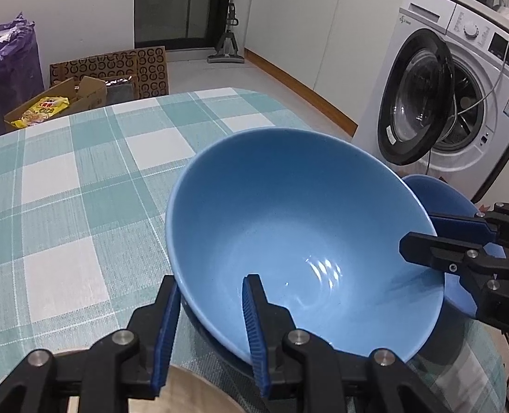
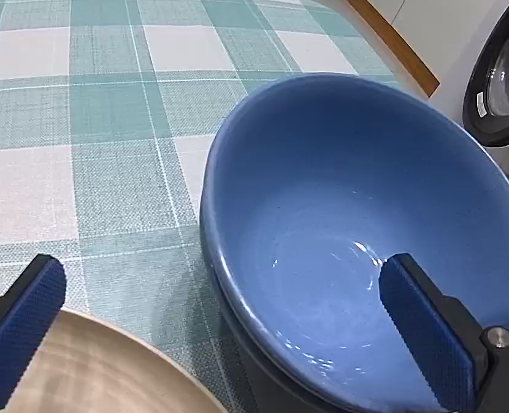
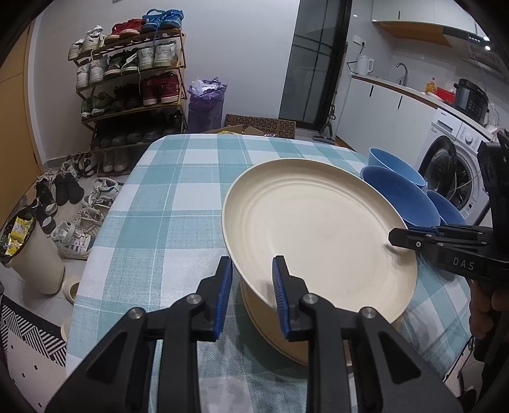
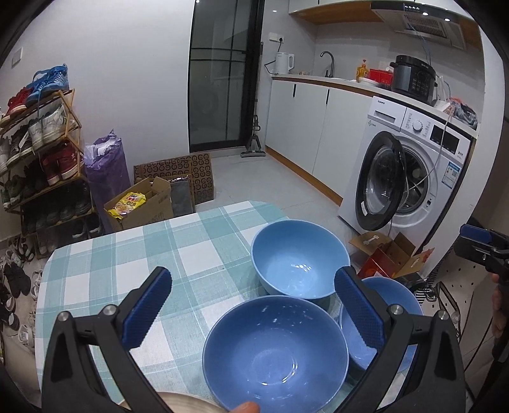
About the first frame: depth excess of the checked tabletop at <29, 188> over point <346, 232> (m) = 0.044
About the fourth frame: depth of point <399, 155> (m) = 0.564
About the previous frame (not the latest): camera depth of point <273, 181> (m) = 0.203
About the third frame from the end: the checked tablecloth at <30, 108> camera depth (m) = 0.239
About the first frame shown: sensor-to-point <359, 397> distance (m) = 0.067
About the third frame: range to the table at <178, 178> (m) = 0.344
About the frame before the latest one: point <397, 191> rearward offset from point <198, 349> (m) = 0.166
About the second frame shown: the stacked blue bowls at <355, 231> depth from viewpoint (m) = 0.214
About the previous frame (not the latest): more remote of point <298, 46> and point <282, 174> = point <298, 46>
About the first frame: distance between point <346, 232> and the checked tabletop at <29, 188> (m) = 0.346
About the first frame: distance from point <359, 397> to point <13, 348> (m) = 0.247
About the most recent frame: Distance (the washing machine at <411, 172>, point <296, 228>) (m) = 0.905
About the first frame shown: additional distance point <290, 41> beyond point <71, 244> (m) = 1.298
